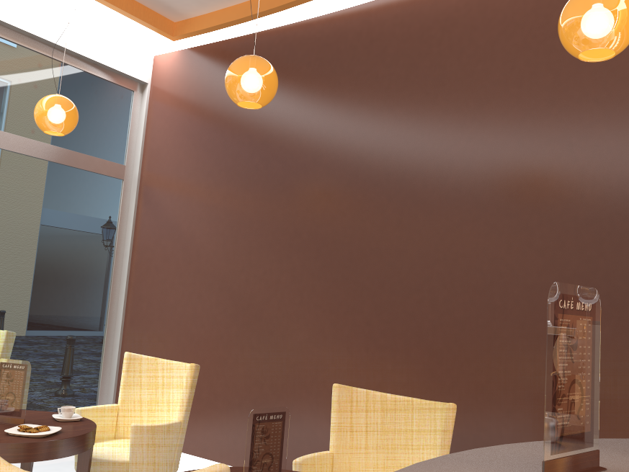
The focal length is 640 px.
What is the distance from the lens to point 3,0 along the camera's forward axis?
5.11m

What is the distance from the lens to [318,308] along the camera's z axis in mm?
4864

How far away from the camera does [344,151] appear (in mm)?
4901

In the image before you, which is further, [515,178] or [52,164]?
[52,164]

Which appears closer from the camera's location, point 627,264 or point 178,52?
point 627,264

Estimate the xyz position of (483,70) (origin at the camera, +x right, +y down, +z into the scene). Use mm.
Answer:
(1107, -1083, 4167)

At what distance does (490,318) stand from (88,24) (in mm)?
4374

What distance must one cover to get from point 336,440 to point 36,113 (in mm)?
3015

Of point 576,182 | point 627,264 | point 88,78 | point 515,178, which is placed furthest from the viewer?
point 88,78

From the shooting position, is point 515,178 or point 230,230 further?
point 230,230

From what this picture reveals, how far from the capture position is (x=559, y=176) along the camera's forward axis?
12.0 feet

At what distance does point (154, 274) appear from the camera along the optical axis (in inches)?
236

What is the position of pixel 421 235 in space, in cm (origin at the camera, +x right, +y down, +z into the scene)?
(73, -1, 435)

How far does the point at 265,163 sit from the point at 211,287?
1182 millimetres

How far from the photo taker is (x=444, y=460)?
1.45m

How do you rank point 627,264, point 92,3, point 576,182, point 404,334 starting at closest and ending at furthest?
point 627,264
point 576,182
point 404,334
point 92,3

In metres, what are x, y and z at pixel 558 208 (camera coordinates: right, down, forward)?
(1.40, -0.16, 3.65)

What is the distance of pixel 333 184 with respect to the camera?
16.2 feet

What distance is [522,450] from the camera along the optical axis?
1.62 meters

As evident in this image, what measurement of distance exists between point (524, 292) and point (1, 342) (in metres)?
4.09

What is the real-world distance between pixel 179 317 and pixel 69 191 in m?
1.50

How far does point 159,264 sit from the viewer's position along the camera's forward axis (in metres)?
5.97

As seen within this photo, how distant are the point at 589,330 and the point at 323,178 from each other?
361cm
